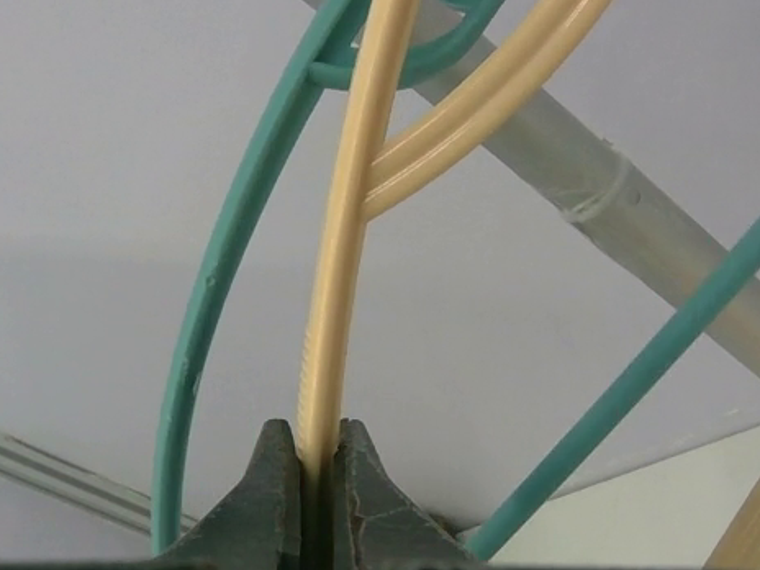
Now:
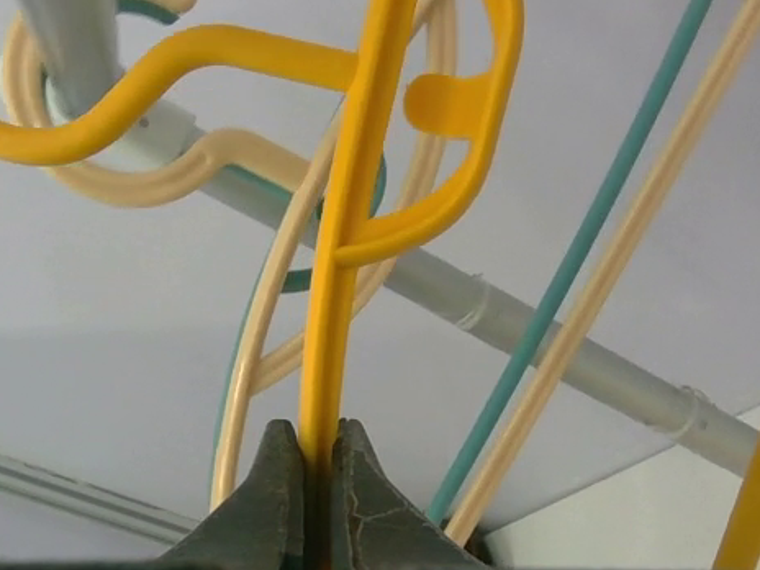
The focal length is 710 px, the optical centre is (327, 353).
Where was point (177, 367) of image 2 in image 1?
[129, 302]
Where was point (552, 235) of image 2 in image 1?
hidden
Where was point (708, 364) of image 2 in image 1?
hidden
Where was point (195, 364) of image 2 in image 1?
[151, 300]
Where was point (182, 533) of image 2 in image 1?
[115, 503]
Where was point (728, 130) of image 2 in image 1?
out of view
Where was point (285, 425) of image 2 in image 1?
on the gripper
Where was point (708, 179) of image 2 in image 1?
out of view
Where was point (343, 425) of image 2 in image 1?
on the gripper
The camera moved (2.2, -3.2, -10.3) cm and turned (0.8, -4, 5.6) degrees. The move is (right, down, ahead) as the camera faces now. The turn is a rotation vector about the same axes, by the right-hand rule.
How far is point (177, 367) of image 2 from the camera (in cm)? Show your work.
Same point in image 1: (129, 302)
Lens distortion: small
Without the rotation = (129, 302) rotated by (-0.8, 4, -5.6) degrees = (178, 330)
Disparity in y = 330 - 367 = -37 px
Pixels from centre = 330 - 353 = -23 px
Depth = (focal length × move down - pixels from centre × move ahead) / disparity = (710 × (-3.2) - (-23) × (-10.3)) / (-37) = (-2272 - 236.9) / (-37) = -2508.9 / (-37) = 67.8 cm
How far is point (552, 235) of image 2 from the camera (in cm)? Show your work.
Same point in image 1: hidden, so can't triangulate
Depth ≈ 48.4 cm
